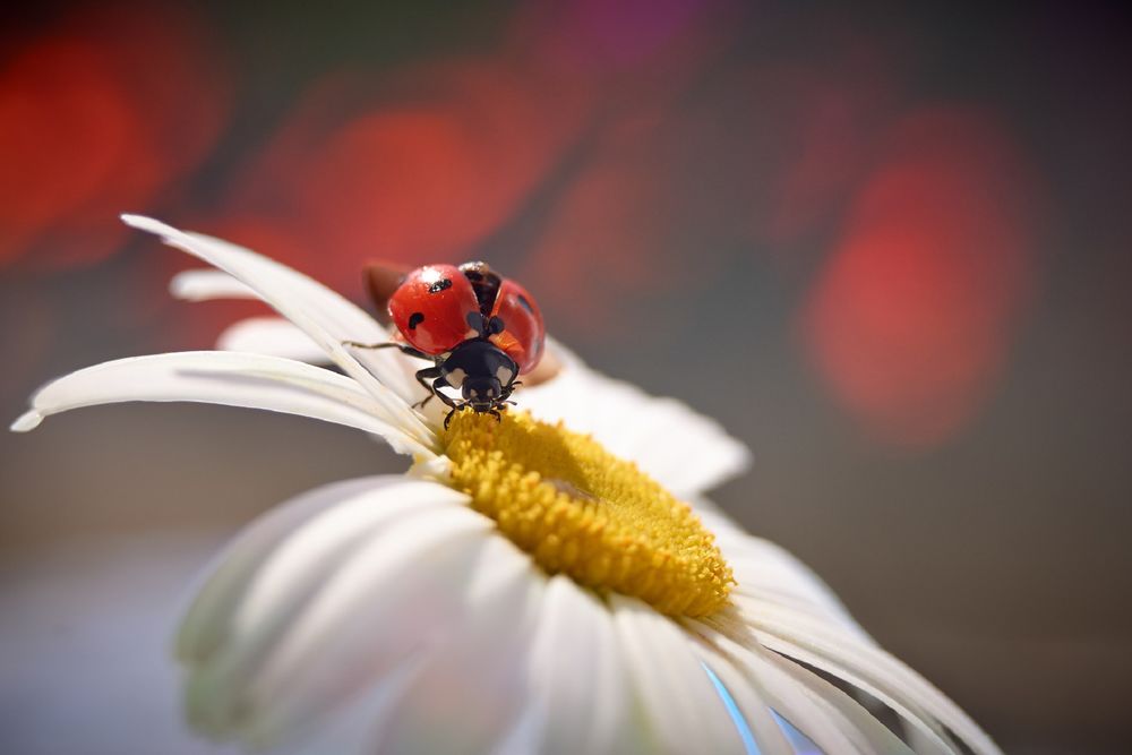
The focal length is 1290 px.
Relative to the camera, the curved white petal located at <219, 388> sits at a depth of 5 cm.
